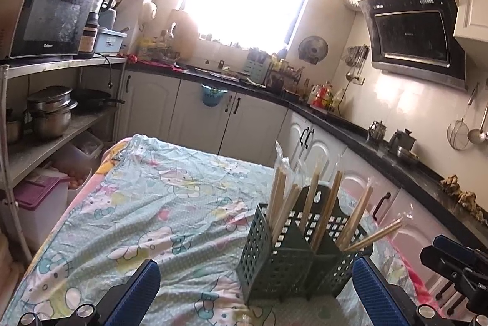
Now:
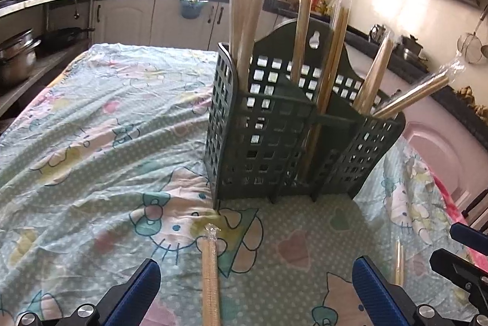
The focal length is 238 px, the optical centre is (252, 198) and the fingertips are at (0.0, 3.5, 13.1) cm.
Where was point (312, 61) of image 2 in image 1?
[315, 210]
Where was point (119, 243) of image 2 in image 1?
[188, 322]
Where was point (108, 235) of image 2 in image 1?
[181, 317]
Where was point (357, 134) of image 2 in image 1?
[337, 262]
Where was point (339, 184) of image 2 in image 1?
[325, 289]
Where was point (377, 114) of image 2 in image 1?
[351, 248]
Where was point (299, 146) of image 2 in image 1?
[301, 272]
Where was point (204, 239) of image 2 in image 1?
[241, 323]
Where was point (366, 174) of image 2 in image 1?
[346, 281]
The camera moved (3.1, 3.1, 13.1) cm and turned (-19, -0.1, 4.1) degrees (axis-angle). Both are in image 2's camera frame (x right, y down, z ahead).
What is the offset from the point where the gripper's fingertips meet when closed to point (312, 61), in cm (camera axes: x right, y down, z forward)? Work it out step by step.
Match in image 1: (315, 210)
Lens distortion: too large to triangulate
Estimated depth ≈ 19.7 cm
Right of the camera ≈ 5.8 cm
Down from the camera ≈ -13.1 cm
From the fingertips = (right, down, depth) - fingertips = (5.8, -13.1, 19.7) - (0.0, 3.5, 13.1) = (5.8, -16.6, 6.6) cm
Would closing now pinch that exact spot? no
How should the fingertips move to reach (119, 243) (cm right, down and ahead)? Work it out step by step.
Match in image 1: (188, 322)
Lens distortion: too large to triangulate
Estimated depth ≈ 15.5 cm
Right of the camera ≈ -10.0 cm
Down from the camera ≈ 3.4 cm
From the fingertips = (right, down, depth) - fingertips = (-10.0, 3.4, 15.5) - (0.0, 3.5, 13.1) = (-10.0, -0.1, 2.4) cm
Would closing now pinch that exact spot? no
